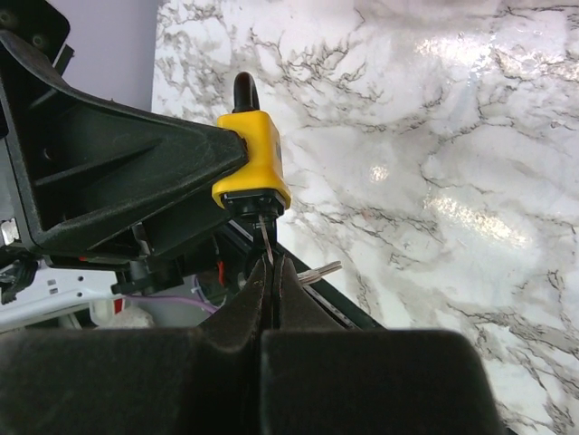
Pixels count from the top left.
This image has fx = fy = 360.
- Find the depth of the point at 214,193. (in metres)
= 0.140
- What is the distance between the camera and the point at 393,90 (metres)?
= 0.298
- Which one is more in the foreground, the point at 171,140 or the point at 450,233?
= point at 171,140
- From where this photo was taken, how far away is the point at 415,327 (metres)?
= 0.319
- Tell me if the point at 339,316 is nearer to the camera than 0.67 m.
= yes
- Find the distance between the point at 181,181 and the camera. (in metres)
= 0.133
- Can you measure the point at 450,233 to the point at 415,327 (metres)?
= 0.095
